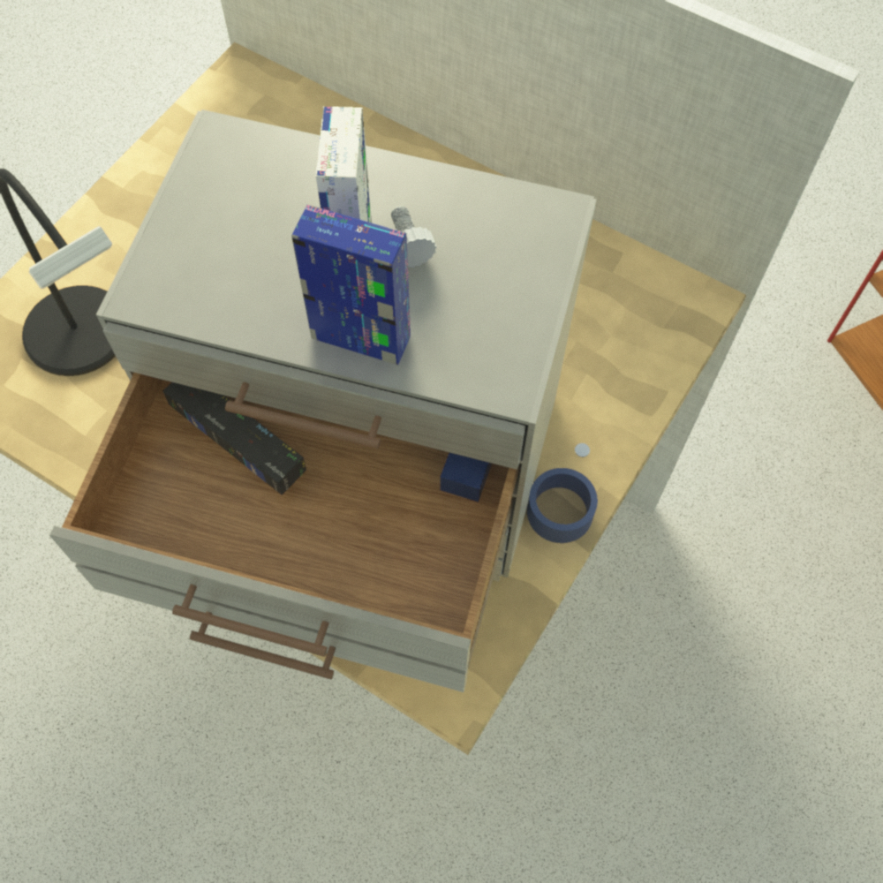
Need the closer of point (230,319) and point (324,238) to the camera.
point (324,238)

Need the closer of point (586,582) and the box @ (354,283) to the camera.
the box @ (354,283)

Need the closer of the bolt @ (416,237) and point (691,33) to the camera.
the bolt @ (416,237)

